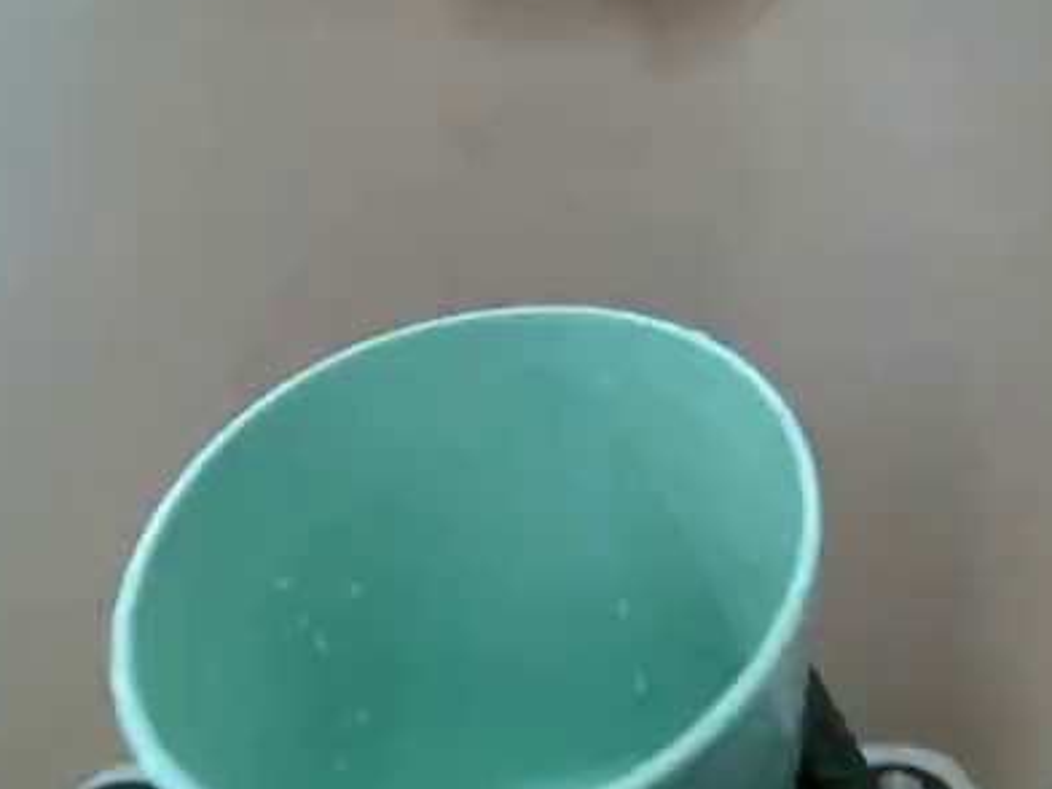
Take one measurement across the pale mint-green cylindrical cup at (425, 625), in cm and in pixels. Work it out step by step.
Actual size ≈ 6.8 cm
Endpoints: (114, 625), (801, 625)
Size in the image = 801 - 114 = 687 px
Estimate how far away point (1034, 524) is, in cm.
24.8
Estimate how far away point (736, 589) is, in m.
0.14
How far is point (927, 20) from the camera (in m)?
0.33
